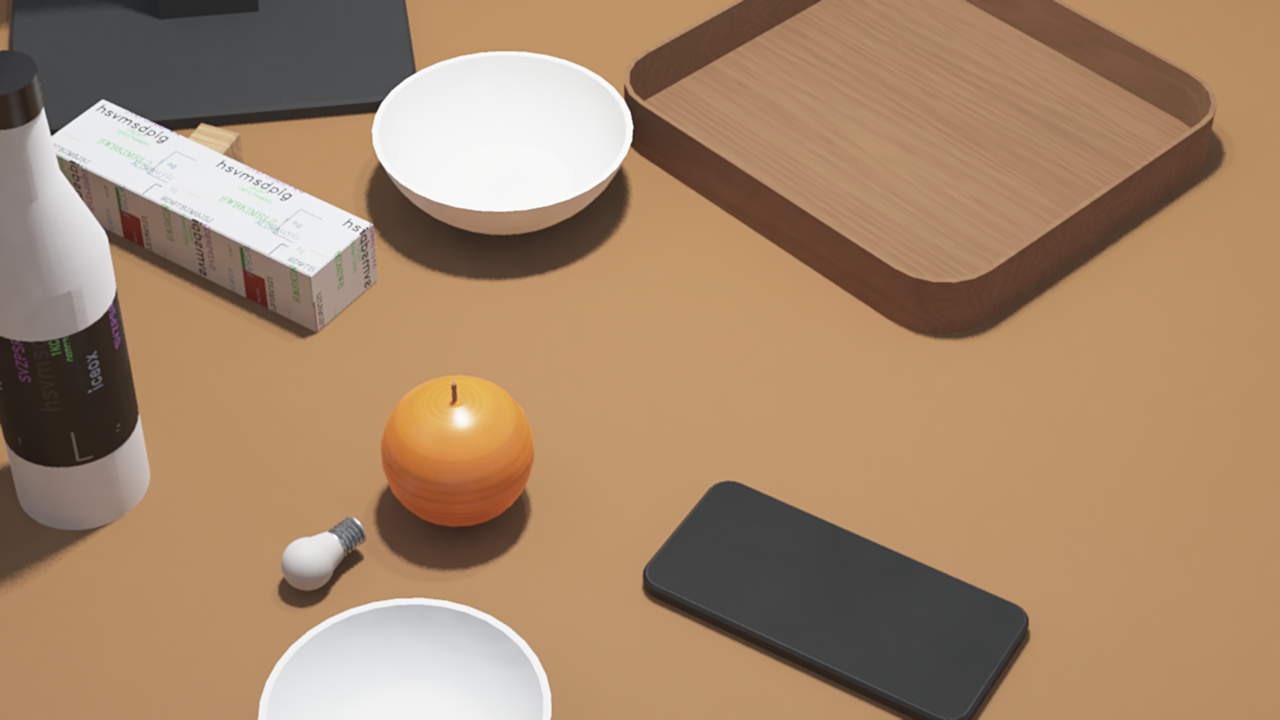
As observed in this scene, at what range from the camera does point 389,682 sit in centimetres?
102.5

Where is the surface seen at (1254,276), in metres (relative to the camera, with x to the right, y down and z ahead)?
(0.310, -0.042, 1.232)

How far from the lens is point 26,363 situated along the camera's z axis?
1.027 metres

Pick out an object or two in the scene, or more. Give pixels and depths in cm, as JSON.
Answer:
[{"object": "bulb", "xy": [320, 554], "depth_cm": 106.0}, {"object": "box", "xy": [217, 215], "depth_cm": 120.0}]

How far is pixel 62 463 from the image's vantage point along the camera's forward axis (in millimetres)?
1068

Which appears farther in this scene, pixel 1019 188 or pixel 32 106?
pixel 1019 188

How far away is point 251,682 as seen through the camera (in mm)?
1034

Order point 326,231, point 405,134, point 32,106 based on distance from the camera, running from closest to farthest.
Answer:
1. point 32,106
2. point 326,231
3. point 405,134

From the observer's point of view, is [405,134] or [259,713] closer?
[259,713]

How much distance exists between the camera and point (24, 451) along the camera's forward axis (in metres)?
1.068

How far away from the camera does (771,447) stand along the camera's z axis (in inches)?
44.85

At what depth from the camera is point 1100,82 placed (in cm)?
134.5

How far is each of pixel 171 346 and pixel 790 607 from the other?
0.339m

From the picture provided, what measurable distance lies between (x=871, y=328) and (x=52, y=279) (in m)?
0.407

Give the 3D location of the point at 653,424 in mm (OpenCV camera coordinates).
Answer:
(6, 30, 1150)

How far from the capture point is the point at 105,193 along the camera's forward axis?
1.230m

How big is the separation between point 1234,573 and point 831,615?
0.605 feet

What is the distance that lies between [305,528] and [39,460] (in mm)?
120
